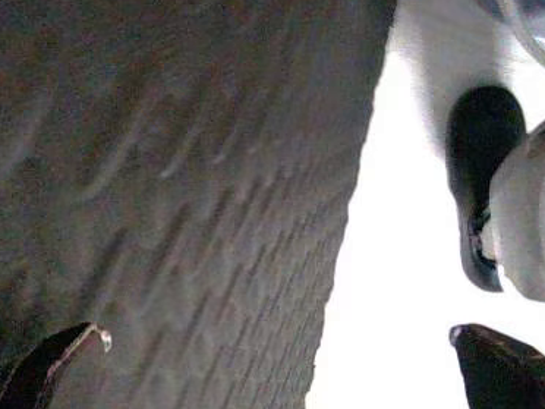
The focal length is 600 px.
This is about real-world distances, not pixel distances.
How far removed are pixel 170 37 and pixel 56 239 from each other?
5.3 cm

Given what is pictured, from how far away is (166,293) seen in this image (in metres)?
0.162

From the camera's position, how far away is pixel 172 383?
0.584 feet

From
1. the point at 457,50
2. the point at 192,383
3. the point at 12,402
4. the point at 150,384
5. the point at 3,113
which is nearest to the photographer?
the point at 12,402

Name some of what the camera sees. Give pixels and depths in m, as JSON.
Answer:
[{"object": "dark foam mat", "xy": [60, 192], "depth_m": 0.113}]

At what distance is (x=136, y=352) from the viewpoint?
154 millimetres

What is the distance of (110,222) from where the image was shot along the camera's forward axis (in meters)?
0.131

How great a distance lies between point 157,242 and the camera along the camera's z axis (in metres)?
0.152

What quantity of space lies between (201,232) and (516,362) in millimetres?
104

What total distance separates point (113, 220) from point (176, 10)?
0.161 feet

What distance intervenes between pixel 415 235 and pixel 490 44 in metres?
0.190

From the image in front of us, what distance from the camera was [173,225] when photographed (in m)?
0.157

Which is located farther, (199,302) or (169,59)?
(199,302)

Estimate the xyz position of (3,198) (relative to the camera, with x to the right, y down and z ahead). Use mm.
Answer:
(-46, -1, 99)

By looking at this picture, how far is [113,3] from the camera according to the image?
0.377 ft

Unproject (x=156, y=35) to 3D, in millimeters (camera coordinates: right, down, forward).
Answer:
(-25, -36, 131)

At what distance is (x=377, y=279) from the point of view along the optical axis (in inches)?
24.99
